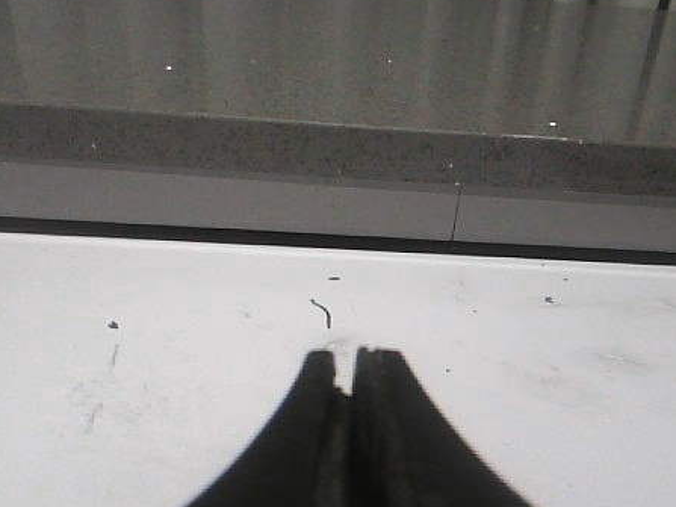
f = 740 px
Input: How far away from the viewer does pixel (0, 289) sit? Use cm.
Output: 47.1 centimeters or so.
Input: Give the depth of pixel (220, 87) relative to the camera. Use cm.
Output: About 56.7 centimeters.
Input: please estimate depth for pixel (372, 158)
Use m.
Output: It's roughly 0.517 meters from the lens.
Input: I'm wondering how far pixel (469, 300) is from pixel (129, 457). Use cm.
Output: approx 24.4 centimeters
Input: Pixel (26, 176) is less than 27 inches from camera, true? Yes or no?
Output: yes
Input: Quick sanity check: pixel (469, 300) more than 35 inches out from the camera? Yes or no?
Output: no
